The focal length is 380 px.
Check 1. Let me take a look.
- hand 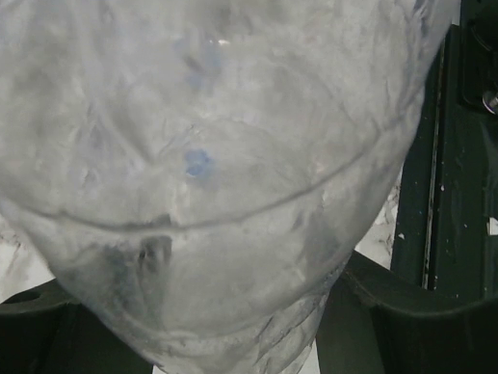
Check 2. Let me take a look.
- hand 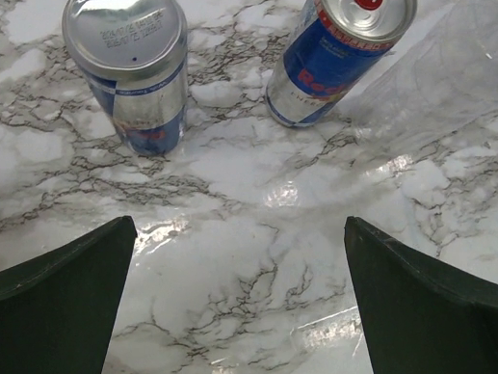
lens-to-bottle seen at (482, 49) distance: 16.5 cm.
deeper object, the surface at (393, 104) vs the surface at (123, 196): The surface at (123, 196).
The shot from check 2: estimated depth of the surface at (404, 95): 22.4 cm.
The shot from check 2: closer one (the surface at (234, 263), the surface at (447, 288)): The surface at (447, 288).
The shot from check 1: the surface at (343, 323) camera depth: 8.6 cm.
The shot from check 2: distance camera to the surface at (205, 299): 27.1 cm.
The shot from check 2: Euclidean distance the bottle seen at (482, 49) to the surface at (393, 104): 7.4 cm.
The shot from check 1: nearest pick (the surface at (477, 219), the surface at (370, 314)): The surface at (370, 314).
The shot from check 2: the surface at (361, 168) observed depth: 30.8 cm.
